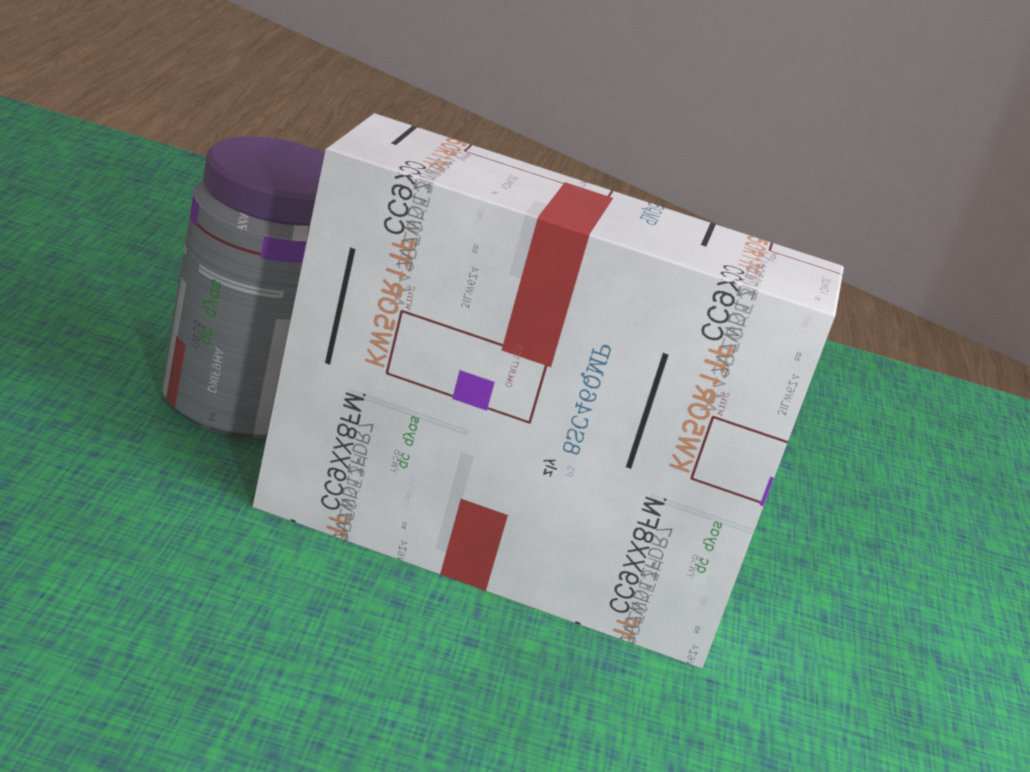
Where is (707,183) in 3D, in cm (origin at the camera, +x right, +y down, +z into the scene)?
(47.1, -49.6, 388.1)

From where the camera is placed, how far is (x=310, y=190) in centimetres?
67.5

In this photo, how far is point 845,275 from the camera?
3751 millimetres

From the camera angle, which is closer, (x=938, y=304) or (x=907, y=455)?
(x=907, y=455)

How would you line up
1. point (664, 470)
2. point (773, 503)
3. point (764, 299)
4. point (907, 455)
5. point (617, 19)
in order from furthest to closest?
point (617, 19), point (907, 455), point (773, 503), point (664, 470), point (764, 299)

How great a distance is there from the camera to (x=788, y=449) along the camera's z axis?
0.852m

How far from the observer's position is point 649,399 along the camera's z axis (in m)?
0.611

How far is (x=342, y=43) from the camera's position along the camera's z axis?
4367 millimetres

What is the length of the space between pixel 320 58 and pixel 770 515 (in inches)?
145.00

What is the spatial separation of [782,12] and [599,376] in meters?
3.224

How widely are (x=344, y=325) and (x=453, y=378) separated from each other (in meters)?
0.048

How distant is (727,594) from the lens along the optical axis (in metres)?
0.636

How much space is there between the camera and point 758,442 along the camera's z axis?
1.991ft

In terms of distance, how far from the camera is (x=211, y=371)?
2.306ft

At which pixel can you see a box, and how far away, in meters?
(539,383), 0.620 meters

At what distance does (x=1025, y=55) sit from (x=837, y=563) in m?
2.911

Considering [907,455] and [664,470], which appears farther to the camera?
[907,455]

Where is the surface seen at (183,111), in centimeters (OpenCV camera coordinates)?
(-76.5, -63.3, 366.3)
